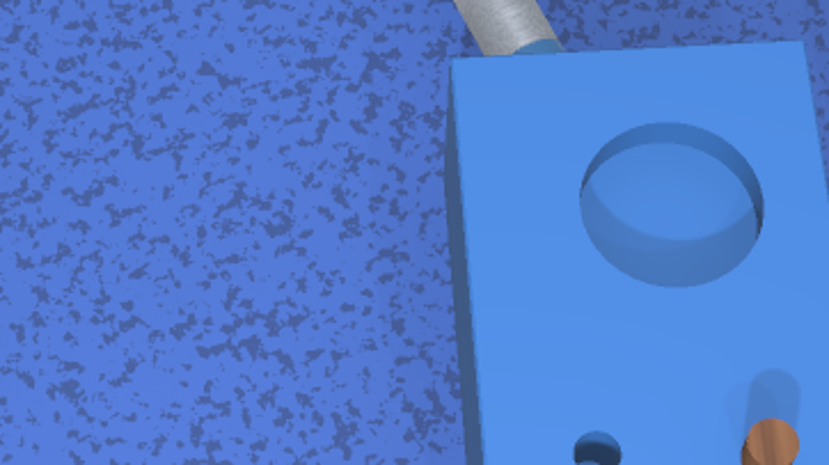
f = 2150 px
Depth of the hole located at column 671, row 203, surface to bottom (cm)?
0.8
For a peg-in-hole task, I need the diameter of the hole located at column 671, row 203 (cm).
3.2
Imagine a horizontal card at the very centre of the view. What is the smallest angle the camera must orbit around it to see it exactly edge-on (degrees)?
65
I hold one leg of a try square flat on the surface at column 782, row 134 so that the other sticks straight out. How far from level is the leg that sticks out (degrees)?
90
